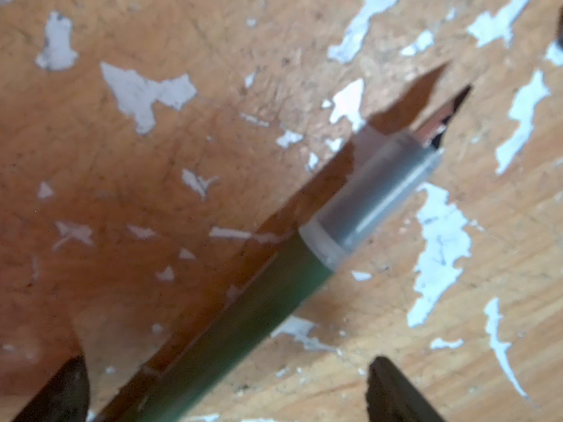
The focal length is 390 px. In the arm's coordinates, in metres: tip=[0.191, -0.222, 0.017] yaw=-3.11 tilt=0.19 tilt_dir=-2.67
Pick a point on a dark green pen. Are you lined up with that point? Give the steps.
Dark green pen: at (382, 184)
Where the gripper would land: (222, 378)
Gap right in the picture ~ 0.035 m
Gap up in the picture ~ 0.046 m
Picture right, in the arm's axes = (cos(yaw), sin(yaw)) = (cos(-3.11), sin(-3.11)) = (-1.000, -0.032)
Picture up, in the arm's axes = (-sin(yaw), cos(yaw)) = (0.032, -1.000)
Move = gap right * picture right + gap up * picture up = 0.035 * (-1.000, -0.032) + 0.046 * (0.032, -1.000) = (-0.034, -0.047) m
Goal = tip + move = (0.191, -0.222) + (-0.034, -0.047) = (0.157, -0.269) m
Distance to move = sqrt((-0.034)**2 + (-0.047)**2) = 0.058 m
Lined up (within 0.02 m)? 0.058 >= 0.02, so no
